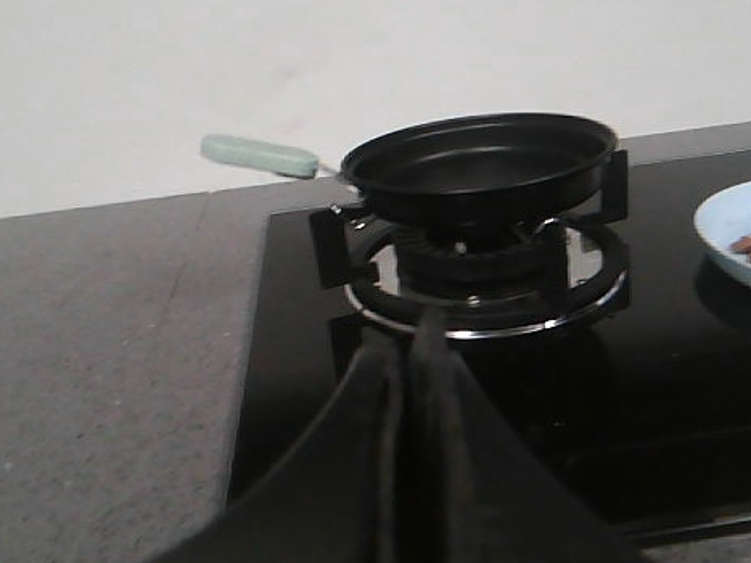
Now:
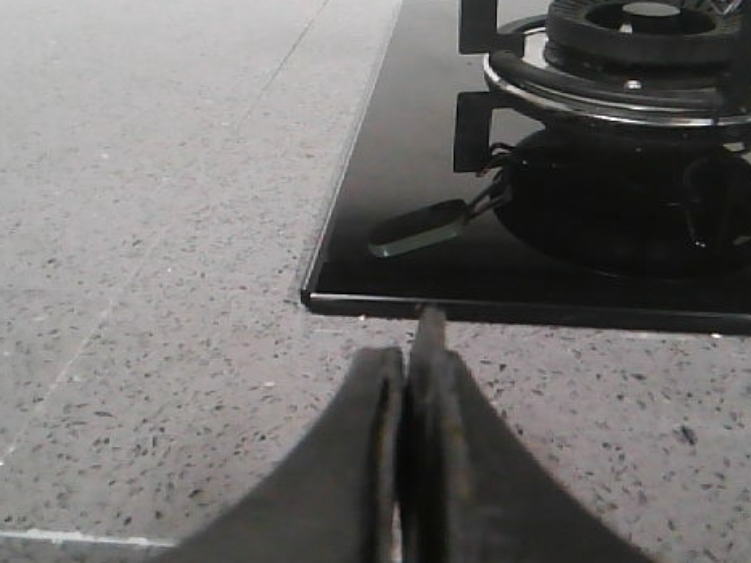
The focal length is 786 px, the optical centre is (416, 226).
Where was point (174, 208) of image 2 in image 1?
[82, 519]
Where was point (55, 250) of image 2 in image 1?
out of view
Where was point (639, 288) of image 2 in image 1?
hidden
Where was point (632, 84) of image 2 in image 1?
[473, 300]
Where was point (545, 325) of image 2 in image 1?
out of view
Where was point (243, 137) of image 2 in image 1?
[137, 416]
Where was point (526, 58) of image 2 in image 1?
[381, 282]
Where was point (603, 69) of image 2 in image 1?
[447, 288]
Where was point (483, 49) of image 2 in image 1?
[342, 280]
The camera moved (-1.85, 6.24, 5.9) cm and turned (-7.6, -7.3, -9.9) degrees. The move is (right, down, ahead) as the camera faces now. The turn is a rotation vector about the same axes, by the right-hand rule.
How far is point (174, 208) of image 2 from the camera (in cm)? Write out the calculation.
Match in image 1: (82, 519)
Lens distortion: small
With the camera's turn undone = (82, 519) rotated by (7.6, 7.3, 9.9) degrees = (171, 347)
Parallax in y = 347 - 208 = 139 px
Pixels from centre = 347 - 226 = 121 px
Depth = (focal length * move down - pixels from centre * move ahead) / parallax = (786 * 6.24 - 121 * 5.9) / 139 = (4904.64 - 713.9) / 139 = 4190.74 / 139 = 30.1 cm
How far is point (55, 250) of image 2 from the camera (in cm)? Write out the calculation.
Match in image 1: out of view, so can't triangulate
Estimated depth ≈ 27.9 cm
